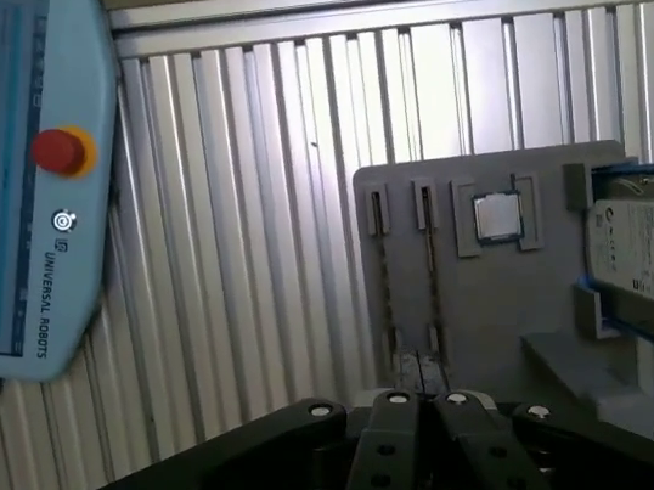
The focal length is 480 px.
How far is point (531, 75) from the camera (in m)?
0.364
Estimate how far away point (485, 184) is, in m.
0.361
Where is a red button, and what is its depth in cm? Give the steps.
Pixel: (57, 151)
Edge pixels: (53, 172), (63, 131)
Size in pixels = sqrt((63 - 53)^2 + (172 - 131)^2) = 42 px
Actual size ≈ 2.9 cm
Distance from the camera = focal length * actual size / size in pixels = 480 * 2.9 / 42 = 33.1 cm
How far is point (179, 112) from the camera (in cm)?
36.8
